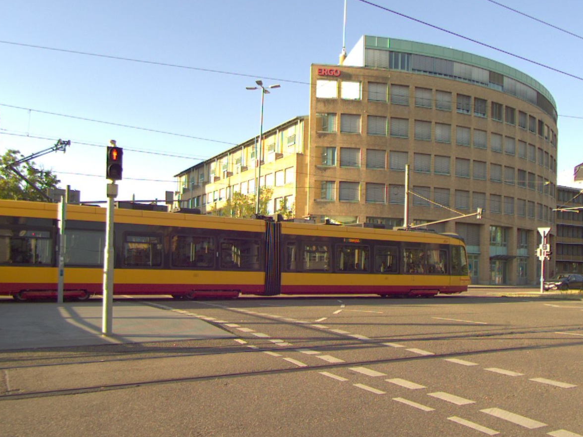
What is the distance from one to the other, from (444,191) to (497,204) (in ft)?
28.4

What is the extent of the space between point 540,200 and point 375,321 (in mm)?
65234

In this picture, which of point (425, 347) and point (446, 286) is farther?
point (446, 286)

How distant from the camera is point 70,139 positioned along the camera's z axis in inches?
683

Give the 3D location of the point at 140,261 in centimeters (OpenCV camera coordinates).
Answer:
(-558, 153, 1755)

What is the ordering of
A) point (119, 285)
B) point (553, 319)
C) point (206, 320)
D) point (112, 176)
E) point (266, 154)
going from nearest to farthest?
1. point (112, 176)
2. point (206, 320)
3. point (553, 319)
4. point (119, 285)
5. point (266, 154)

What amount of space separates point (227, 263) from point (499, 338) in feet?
39.1

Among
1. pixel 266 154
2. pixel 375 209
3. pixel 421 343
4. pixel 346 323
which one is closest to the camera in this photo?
pixel 421 343

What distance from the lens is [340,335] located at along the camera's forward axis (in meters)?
9.20

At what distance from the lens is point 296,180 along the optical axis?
62.7 meters

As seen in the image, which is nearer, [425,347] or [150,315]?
[425,347]

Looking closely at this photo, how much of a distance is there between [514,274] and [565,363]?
61.3 metres

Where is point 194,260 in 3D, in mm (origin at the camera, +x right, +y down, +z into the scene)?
(-3853, 1609, 18927)

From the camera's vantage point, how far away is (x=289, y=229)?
2121 cm

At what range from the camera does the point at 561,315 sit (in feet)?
47.2

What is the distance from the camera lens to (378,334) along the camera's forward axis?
9.63 m

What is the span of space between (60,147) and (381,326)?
1304 cm

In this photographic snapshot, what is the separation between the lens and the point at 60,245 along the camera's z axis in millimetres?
15084

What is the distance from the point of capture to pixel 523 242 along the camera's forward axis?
6585cm

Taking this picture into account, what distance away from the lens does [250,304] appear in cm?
1497

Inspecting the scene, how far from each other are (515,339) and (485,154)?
54023mm

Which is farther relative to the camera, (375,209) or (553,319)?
(375,209)

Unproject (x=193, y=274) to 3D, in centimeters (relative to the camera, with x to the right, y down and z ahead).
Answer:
(-384, 211, 1864)
